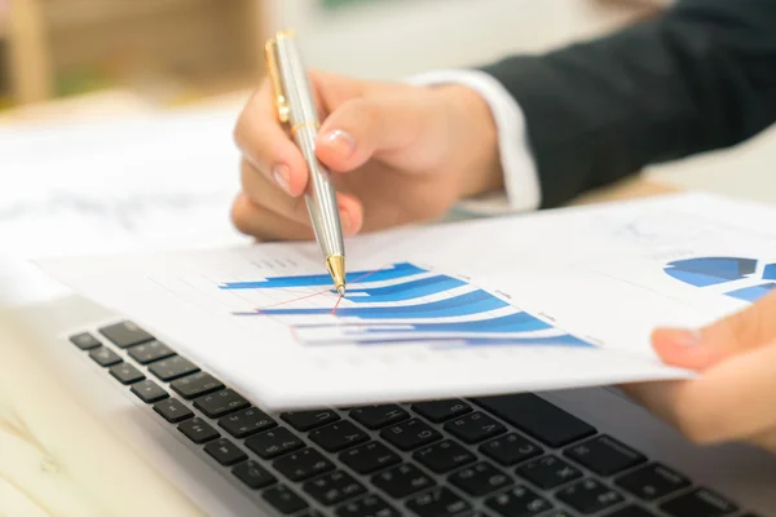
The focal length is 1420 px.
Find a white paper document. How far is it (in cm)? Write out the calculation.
Location: (449, 303)
Opposite edges: (56, 277), (775, 277)
Size in pixels = 775 − 56 = 719 px
Real size ≈ 27.2 cm
Depth = focal length × real size / size in pixels = 1420 × 27.2 / 719 = 53.7 cm
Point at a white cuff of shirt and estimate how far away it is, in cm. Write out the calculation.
Location: (506, 142)
Opposite edges: (467, 70), (527, 211)
Size in pixels = √((527 − 467)² + (211 − 70)²) = 153 px
Real size ≈ 7.9 cm
Depth = focal length × real size / size in pixels = 1420 × 7.9 / 153 = 73.3 cm
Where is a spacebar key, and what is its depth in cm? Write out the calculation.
Location: (537, 418)
Opposite edges: (475, 398), (594, 433)
Size in pixels = √((594 − 475)² + (433 − 398)²) = 124 px
Real size ≈ 4.5 cm
Depth = focal length × real size / size in pixels = 1420 × 4.5 / 124 = 51.5 cm
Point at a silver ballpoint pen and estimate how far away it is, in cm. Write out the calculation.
Location: (304, 137)
Opposite edges: (278, 34), (343, 292)
Size in pixels = √((343 − 278)² + (292 − 34)²) = 266 px
Real size ≈ 12.0 cm
Depth = focal length × real size / size in pixels = 1420 × 12.0 / 266 = 64.1 cm
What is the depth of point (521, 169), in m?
0.728
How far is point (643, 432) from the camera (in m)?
0.513
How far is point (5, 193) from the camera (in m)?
0.788
